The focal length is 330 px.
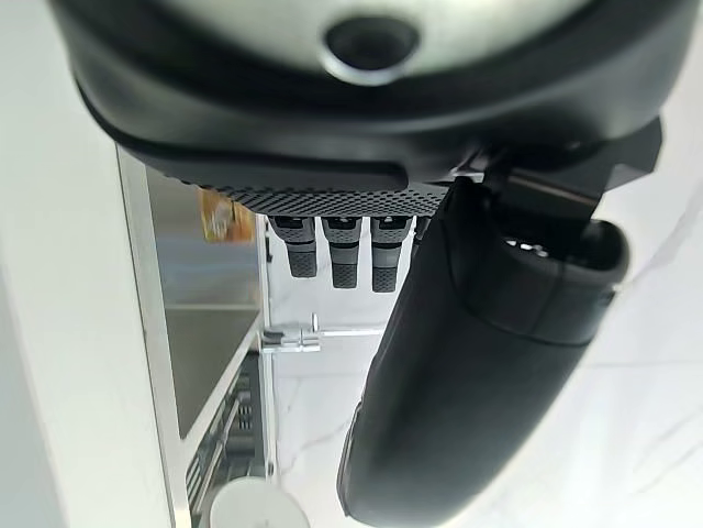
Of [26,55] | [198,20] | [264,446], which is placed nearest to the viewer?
[198,20]

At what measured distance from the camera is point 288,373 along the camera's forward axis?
30.63 inches

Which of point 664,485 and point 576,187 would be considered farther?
point 664,485

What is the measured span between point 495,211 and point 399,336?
38 millimetres

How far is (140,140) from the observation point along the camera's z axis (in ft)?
0.20

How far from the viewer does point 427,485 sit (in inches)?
3.44

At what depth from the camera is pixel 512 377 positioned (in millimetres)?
74

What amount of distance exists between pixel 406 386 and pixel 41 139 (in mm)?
170

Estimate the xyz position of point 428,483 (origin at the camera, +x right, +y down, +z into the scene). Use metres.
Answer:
(0.016, 0.053, 0.087)

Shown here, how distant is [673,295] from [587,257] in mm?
896

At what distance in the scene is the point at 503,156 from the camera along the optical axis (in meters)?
0.06

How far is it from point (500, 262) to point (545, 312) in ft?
0.04

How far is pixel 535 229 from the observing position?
0.211 ft

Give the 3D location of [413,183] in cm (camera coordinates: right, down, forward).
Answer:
(1.0, -2.1, 7.6)

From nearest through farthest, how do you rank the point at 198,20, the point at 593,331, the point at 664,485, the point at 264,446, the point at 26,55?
the point at 198,20 → the point at 593,331 → the point at 26,55 → the point at 264,446 → the point at 664,485

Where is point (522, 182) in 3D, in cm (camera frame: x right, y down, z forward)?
(2.9, -1.8, 6.2)

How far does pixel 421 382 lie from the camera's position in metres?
0.08

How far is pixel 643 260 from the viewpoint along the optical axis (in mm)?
693

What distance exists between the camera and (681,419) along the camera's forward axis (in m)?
0.79

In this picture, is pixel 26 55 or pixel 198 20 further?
pixel 26 55

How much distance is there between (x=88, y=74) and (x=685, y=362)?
1061mm

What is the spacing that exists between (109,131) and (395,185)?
0.181 feet

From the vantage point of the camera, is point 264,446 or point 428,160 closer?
point 428,160
